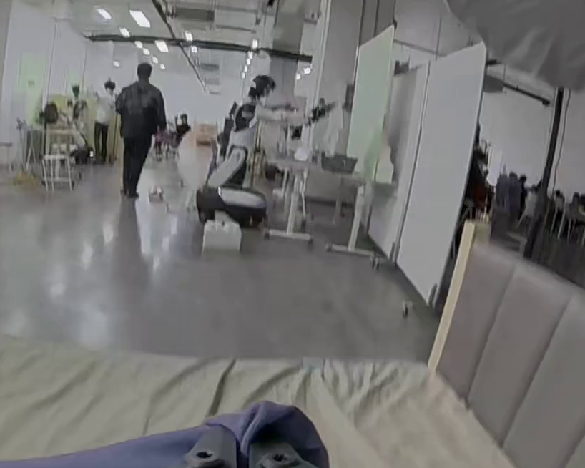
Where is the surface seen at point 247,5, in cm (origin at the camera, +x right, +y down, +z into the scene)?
(-73.0, -427.3, 682.0)

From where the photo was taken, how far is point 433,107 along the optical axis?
9.783 ft

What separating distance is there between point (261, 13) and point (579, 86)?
7209 millimetres

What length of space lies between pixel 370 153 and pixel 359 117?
0.620 meters

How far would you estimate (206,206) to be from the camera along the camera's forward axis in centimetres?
390.0

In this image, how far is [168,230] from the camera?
366.9 cm

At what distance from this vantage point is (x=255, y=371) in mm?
879

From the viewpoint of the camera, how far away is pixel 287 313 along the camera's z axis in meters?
2.382

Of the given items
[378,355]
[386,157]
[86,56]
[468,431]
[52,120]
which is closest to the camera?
[468,431]

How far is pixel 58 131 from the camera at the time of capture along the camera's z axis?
5077mm

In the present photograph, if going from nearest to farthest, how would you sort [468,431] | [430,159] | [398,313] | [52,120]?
[468,431] < [398,313] < [430,159] < [52,120]

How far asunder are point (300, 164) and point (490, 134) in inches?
245.66

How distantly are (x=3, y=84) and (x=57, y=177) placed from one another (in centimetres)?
224.8

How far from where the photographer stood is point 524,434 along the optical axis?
2.118ft

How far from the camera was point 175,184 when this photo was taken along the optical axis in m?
5.596

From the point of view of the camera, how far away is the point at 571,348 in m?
0.591

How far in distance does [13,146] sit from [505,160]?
9556 millimetres

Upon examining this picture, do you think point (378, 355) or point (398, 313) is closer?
point (378, 355)

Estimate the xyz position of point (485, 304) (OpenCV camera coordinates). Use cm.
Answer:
(43.7, 15.1, 84.8)

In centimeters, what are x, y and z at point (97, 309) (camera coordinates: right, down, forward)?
(-106.1, 40.8, 202.0)

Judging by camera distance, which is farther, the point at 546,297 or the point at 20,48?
the point at 20,48

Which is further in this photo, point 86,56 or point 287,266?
point 86,56

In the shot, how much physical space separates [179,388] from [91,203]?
4074mm
